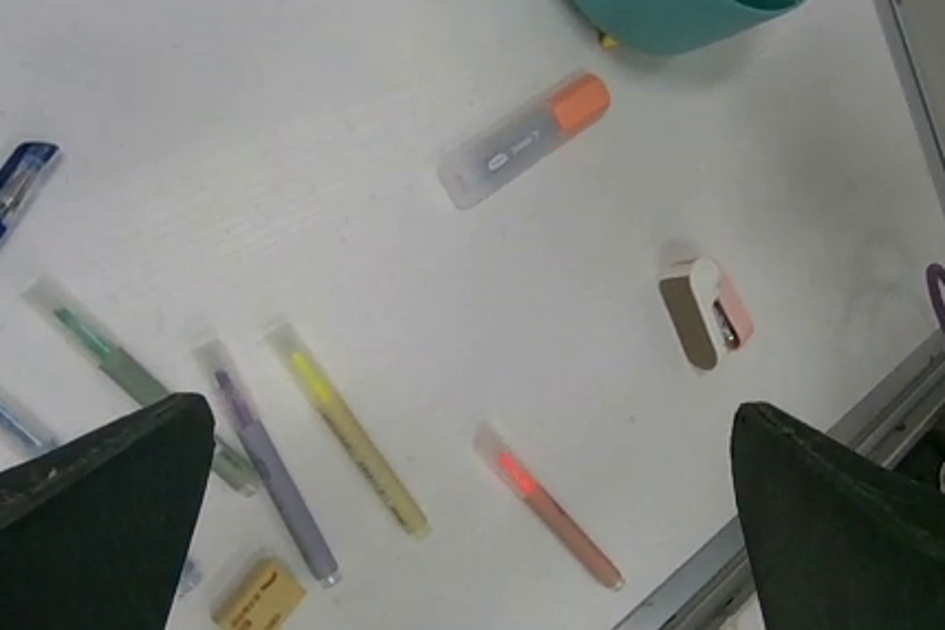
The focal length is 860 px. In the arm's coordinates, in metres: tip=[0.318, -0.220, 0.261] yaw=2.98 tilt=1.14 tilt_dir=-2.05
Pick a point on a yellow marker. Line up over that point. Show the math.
Yellow marker: at (327, 402)
Where the gripper would land: (144, 434)
Gap right in the image ≈ 0.075 m
Gap up in the image ≈ 0.016 m
Image right, in the arm's axes = (cos(yaw), sin(yaw)) = (cos(2.98), sin(2.98)) = (-0.987, 0.161)
Image up, in the arm's axes = (-sin(yaw), cos(yaw)) = (-0.161, -0.987)
Move = gap right · image right + gap up · image up = 0.075 · (-0.987, 0.161) + 0.016 · (-0.161, -0.987) = (-0.077, -0.004) m
Goal = tip + move = (0.318, -0.220) + (-0.077, -0.004) = (0.241, -0.224) m
Distance to move = √((-0.077)² + (-0.004)²) = 0.077 m
Lined up before moving (within 0.02 m)? 0.077 ≥ 0.02, so no
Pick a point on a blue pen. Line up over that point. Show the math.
Blue pen: at (14, 183)
Where the gripper would land: (144, 434)
Gap right in the image ≈ -0.055 m
Gap up in the image ≈ 0.091 m
Image right, in the arm's axes = (cos(yaw), sin(yaw)) = (cos(2.98), sin(2.98)) = (-0.987, 0.161)
Image up, in the arm's axes = (-sin(yaw), cos(yaw)) = (-0.161, -0.987)
Move = gap right · image right + gap up · image up = -0.055 · (-0.987, 0.161) + 0.091 · (-0.161, -0.987) = (0.040, -0.099) m
Goal = tip + move = (0.318, -0.220) + (0.040, -0.099) = (0.358, -0.319) m
Distance to move = √(0.040² + (-0.099)²) = 0.107 m
Lined up before moving (within 0.02 m)? 0.107 ≥ 0.02, so no
